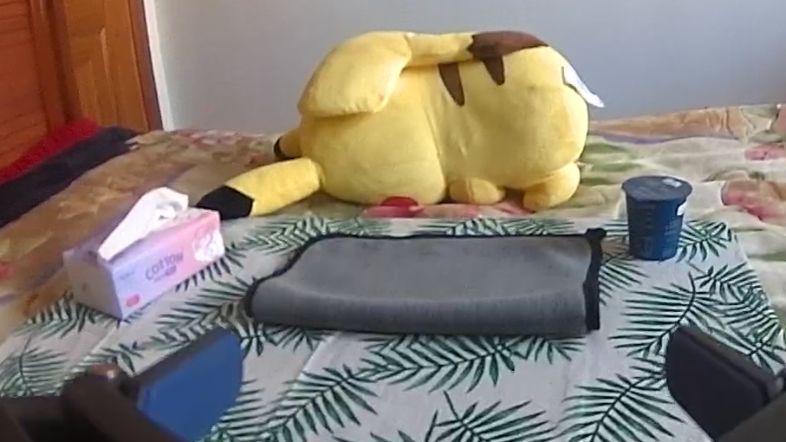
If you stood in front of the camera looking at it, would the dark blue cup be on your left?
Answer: yes
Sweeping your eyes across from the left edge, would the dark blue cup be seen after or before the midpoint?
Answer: after
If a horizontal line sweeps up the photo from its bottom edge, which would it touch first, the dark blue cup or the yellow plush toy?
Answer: the dark blue cup
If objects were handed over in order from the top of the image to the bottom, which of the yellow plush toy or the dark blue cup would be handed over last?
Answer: the dark blue cup
